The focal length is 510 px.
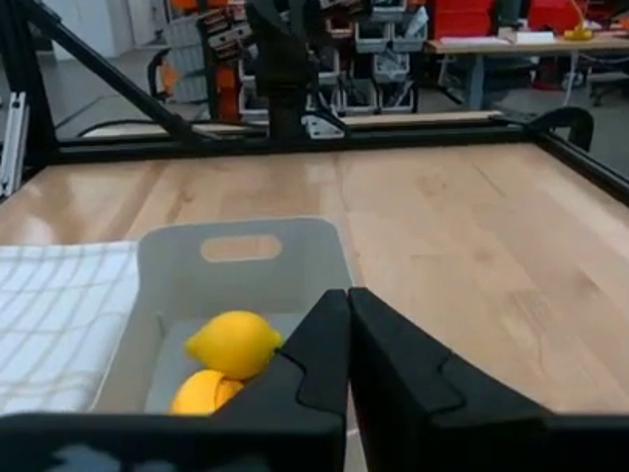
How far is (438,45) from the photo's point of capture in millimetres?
1980

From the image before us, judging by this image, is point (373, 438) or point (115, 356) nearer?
point (373, 438)

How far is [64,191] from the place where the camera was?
1.969 feet

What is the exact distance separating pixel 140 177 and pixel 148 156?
67mm

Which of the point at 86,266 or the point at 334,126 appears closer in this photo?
the point at 86,266

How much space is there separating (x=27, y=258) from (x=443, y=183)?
0.446 m

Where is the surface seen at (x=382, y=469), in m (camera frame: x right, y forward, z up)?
(0.010, 0.077, -0.035)

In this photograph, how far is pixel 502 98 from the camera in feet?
10.808

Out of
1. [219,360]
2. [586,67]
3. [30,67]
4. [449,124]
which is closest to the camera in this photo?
[219,360]

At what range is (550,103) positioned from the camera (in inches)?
131.95

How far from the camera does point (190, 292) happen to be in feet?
1.145

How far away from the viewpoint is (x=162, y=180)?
626 mm

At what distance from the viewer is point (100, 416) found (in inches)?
1.36

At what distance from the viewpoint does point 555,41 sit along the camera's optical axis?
79.01 inches

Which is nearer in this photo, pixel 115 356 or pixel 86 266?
pixel 115 356

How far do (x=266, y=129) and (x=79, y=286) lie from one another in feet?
1.335

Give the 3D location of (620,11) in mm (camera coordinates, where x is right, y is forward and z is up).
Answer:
(1371, 2260, 1009)

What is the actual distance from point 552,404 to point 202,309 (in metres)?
0.231

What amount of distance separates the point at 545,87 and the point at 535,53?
1.807 meters

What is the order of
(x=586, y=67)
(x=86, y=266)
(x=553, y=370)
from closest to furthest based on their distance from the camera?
1. (x=553, y=370)
2. (x=86, y=266)
3. (x=586, y=67)

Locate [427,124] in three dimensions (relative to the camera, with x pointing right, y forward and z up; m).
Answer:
(0.169, 0.758, 0.167)

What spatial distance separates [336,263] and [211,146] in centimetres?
43.2

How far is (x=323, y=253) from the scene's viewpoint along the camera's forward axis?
0.339 meters
